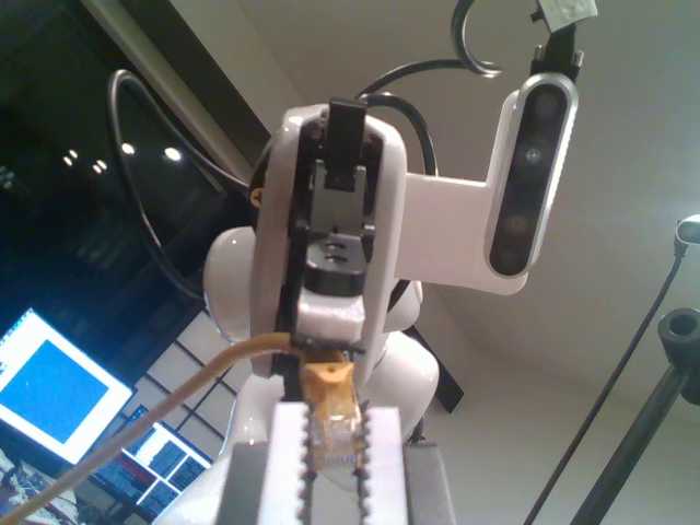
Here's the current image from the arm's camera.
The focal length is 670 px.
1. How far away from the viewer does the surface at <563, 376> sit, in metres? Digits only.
4.058
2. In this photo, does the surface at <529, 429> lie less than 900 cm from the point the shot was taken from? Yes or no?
yes
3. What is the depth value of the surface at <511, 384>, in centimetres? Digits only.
422.5
